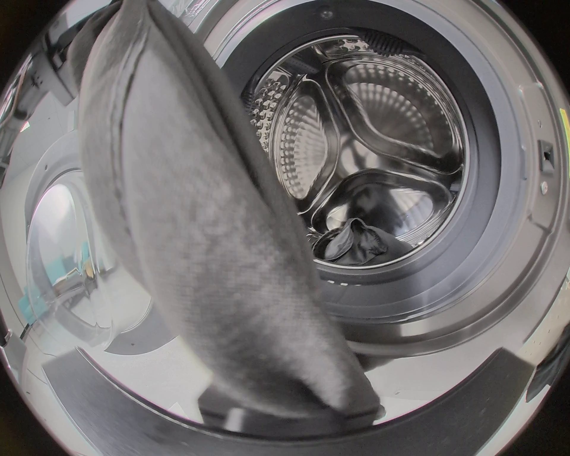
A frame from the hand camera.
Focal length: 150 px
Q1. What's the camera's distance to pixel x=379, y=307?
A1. 12.8 centimetres

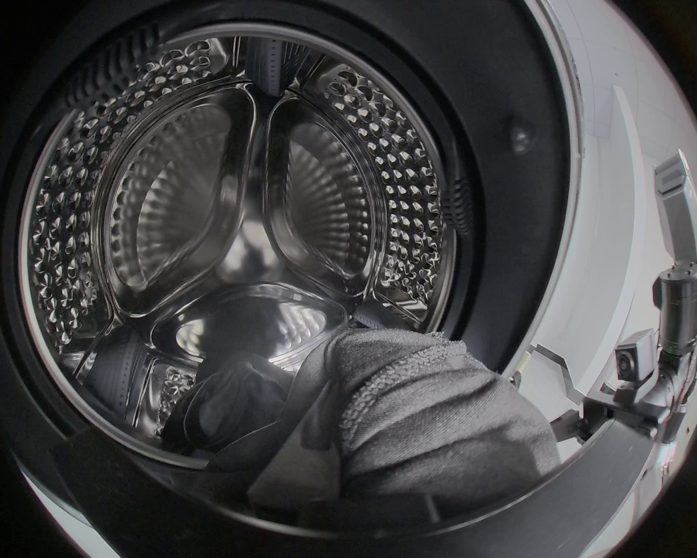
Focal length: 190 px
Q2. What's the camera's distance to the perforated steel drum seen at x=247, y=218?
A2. 22.9 centimetres

